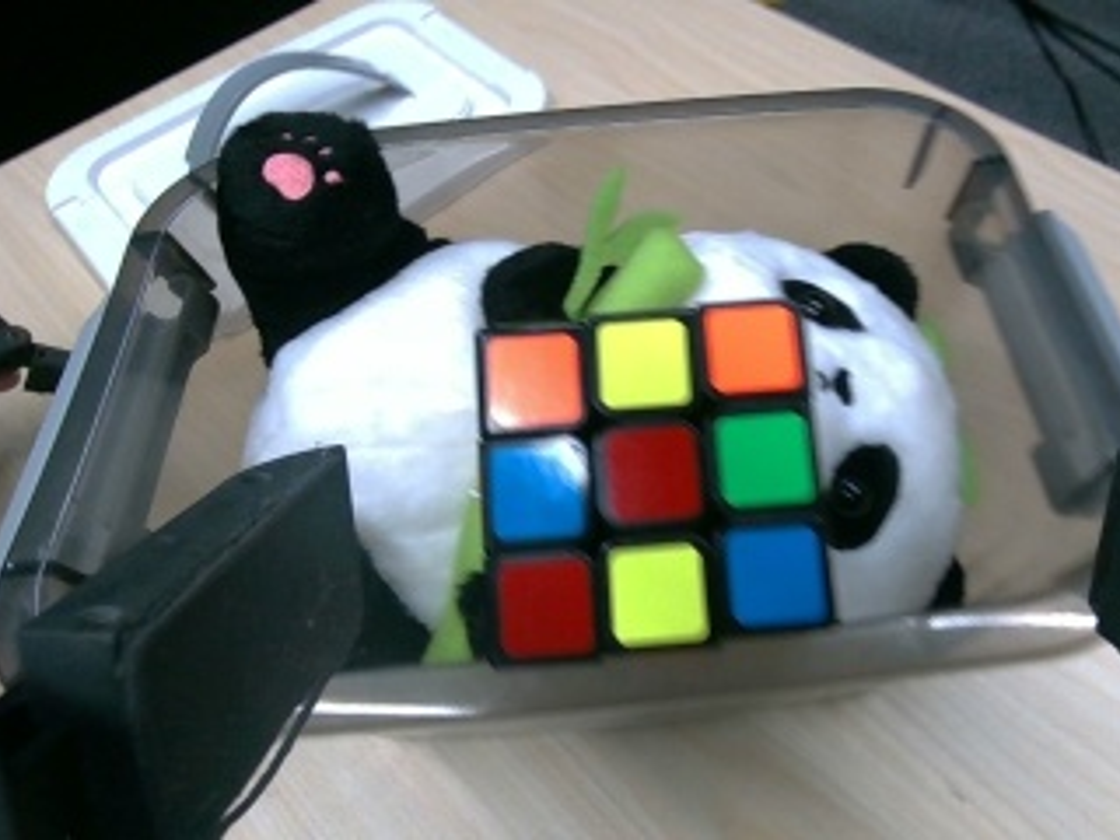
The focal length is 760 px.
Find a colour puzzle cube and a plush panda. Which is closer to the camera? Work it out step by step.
Colour puzzle cube: pixel (656, 551), depth ≈ 13.6 cm
Plush panda: pixel (372, 295), depth ≈ 20.2 cm
Comparison: 13.6 < 20.2
Answer: colour puzzle cube
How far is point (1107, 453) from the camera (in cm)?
16.2
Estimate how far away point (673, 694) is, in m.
0.137
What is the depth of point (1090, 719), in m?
0.251
